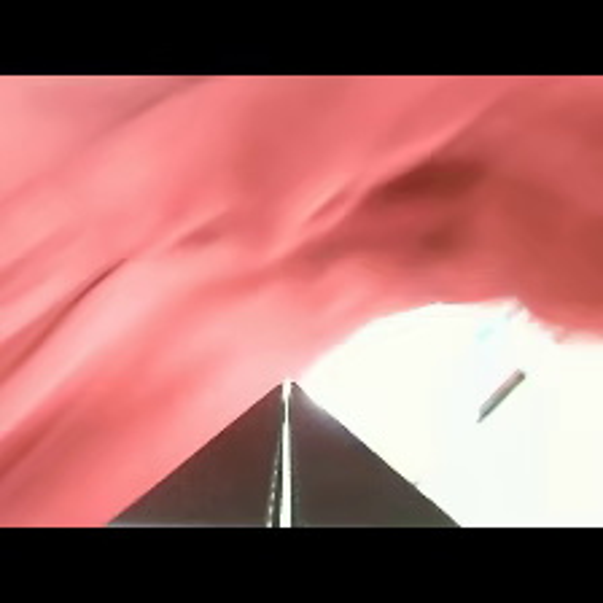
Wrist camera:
I'd like the distance from the camera to the surface at (483,388).

322 mm

I'd like the distance from the camera to the surface at (507,380).

328 mm

I'd like the distance from the camera to the surface at (391,423).

305 mm

I'd like the distance from the camera to the surface at (458,388).

314 mm

I'd like the distance from the camera to the surface at (28,493).

231 mm

